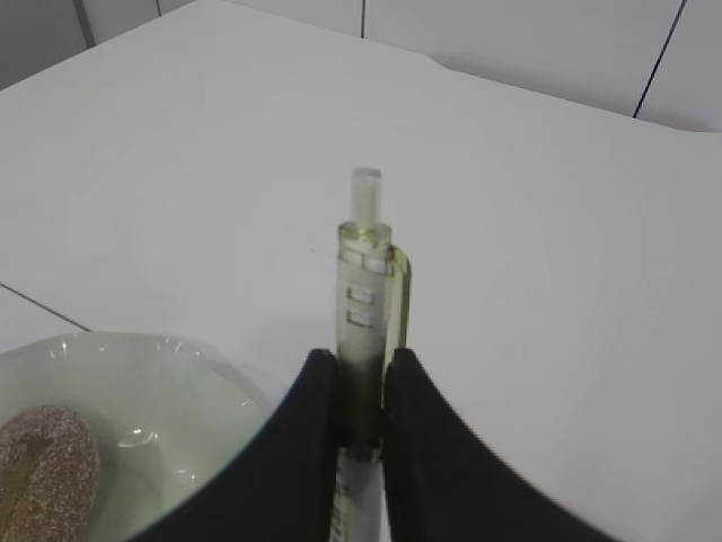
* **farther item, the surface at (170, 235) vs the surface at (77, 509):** the surface at (170, 235)
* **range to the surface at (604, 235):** 530 mm
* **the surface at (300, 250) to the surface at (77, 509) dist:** 264 mm
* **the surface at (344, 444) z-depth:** 118 mm
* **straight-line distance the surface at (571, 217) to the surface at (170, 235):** 382 mm
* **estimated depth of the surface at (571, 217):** 547 mm
